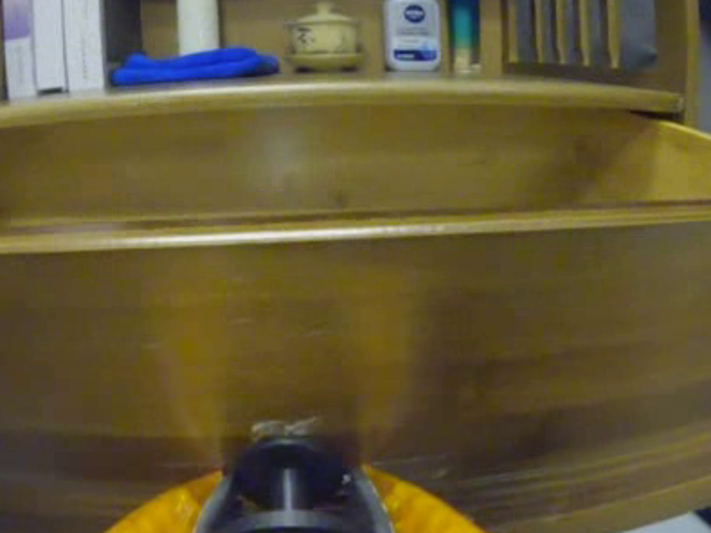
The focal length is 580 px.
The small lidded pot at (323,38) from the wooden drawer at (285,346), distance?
50.6 cm
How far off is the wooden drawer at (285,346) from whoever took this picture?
12.7 cm
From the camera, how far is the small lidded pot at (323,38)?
54.6 cm
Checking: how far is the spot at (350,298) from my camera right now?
12.5 cm
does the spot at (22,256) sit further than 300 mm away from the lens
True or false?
false
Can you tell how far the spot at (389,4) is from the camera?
57.2 cm
